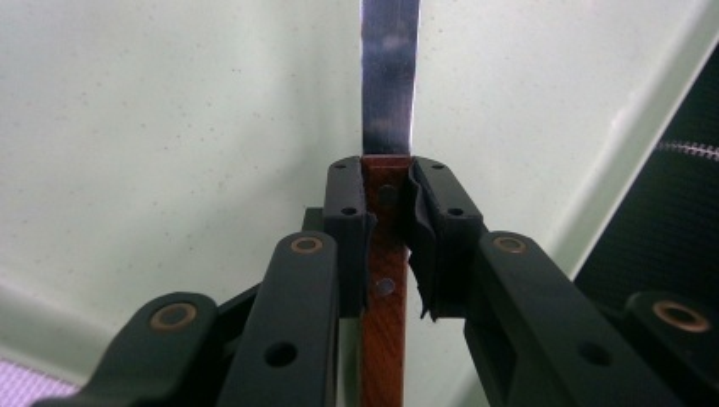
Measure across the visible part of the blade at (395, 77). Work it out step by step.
Actual size ≈ 1.3 cm
Opposite edges: (363, 77), (414, 77)
Size in the image = 414 − 363 = 51 px
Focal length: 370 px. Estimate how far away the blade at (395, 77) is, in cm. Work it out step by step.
Depth = focal length × actual size / size in the image = 370 × 1.3 / 51 = 9.4 cm
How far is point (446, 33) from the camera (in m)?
0.130
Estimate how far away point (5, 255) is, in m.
0.093
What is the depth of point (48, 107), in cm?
9.2
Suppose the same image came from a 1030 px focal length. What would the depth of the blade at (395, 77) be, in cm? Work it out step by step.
Depth = focal length × actual size / size in the image = 1030 × 1.3 / 51 = 26.3 cm
